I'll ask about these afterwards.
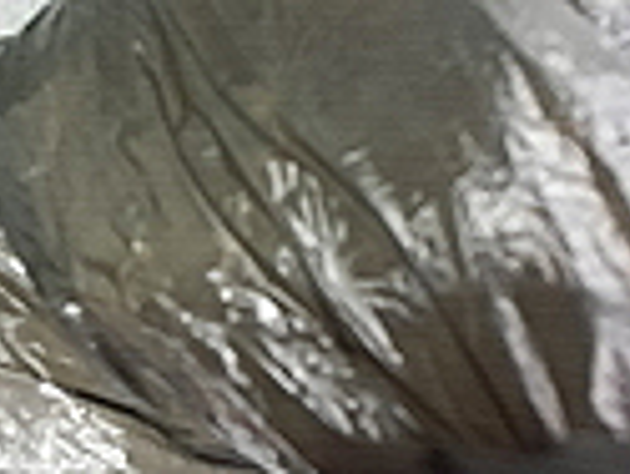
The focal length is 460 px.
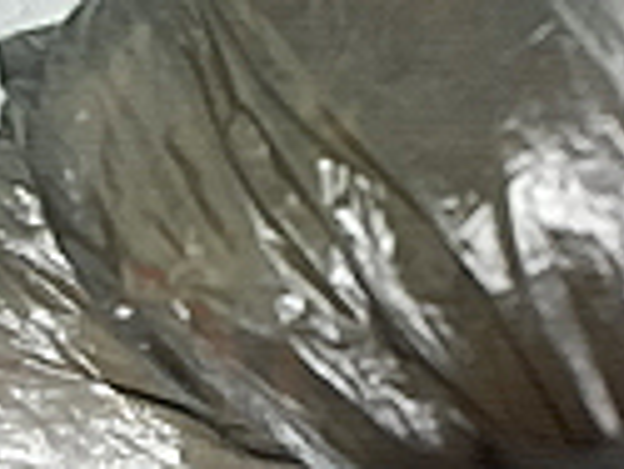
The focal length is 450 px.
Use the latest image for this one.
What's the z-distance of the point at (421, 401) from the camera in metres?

~0.129 m

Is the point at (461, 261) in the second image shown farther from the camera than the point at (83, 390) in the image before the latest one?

no

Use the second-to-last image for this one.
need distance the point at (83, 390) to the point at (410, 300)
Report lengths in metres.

~0.112 m

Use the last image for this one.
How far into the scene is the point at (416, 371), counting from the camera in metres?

~0.128 m

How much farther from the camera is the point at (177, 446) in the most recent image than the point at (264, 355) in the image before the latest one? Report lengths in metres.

0.031 m

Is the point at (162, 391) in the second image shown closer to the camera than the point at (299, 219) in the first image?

no

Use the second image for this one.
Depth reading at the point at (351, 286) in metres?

~0.131 m

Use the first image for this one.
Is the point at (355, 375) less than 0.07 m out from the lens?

no

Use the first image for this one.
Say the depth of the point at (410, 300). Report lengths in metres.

~0.124 m

